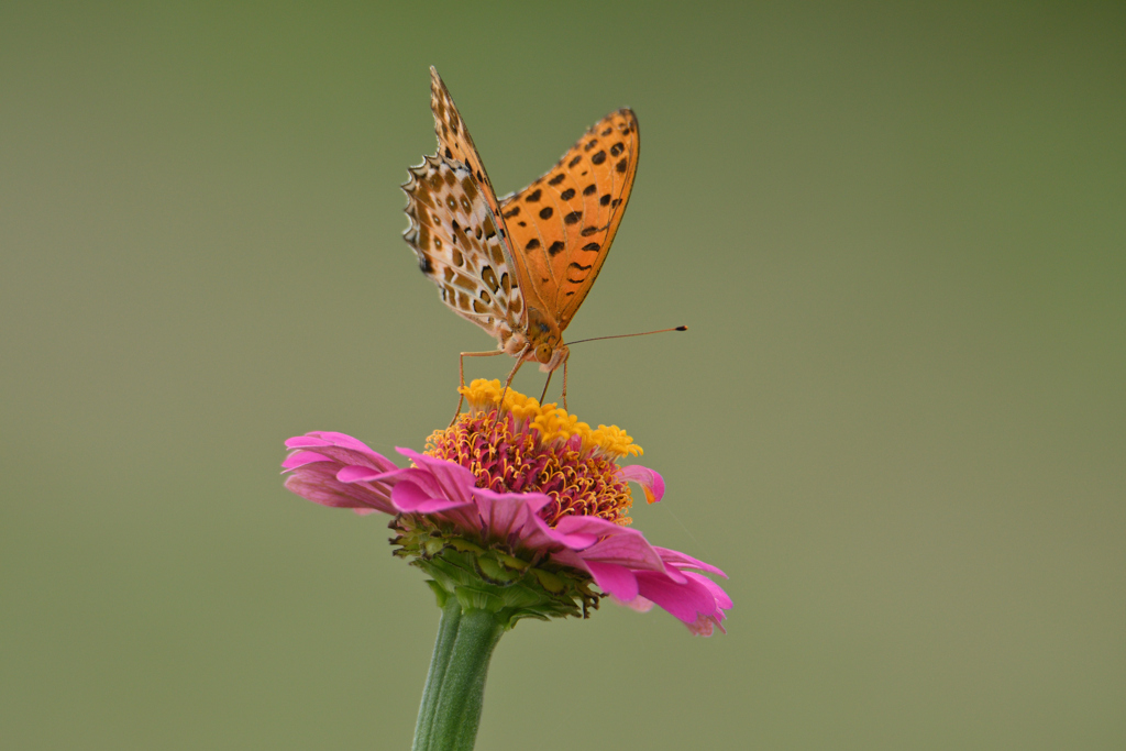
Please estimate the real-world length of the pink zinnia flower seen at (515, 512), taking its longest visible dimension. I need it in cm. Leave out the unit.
6.8
